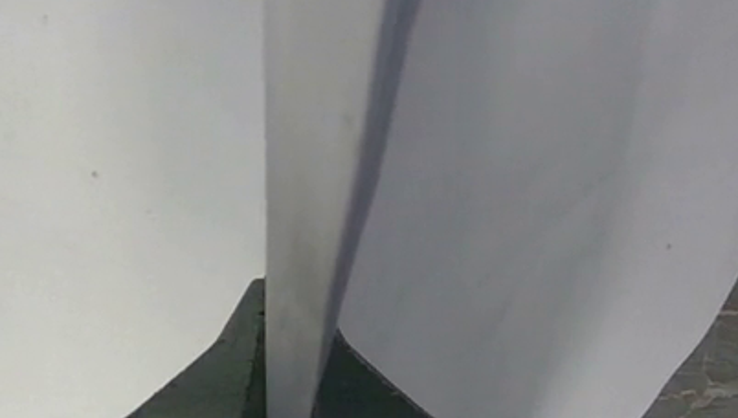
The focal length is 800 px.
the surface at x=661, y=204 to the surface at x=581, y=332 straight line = 36 mm
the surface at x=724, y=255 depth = 190 mm
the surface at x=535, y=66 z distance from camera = 172 mm
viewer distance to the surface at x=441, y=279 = 190 mm
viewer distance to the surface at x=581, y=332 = 197 mm
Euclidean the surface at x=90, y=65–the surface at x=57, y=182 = 31 mm
